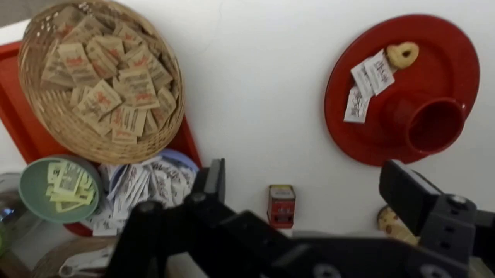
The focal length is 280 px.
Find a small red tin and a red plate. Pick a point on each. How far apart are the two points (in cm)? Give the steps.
Small red tin: pixel (282, 206), depth ≈ 50.7 cm
Red plate: pixel (359, 142), depth ≈ 50.7 cm
Difference across the image ≈ 18.0 cm
Depth difference = 50.7 − 50.7 = 0.0 cm
Straight-line distance = √(difference across the image² + depth difference²) = √(18.0² + 0.0²) = 18.0 cm
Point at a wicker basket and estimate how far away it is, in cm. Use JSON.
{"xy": [104, 155], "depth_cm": 41.7}
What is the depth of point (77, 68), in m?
0.395
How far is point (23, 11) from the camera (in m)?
0.411
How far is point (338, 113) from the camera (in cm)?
48.2
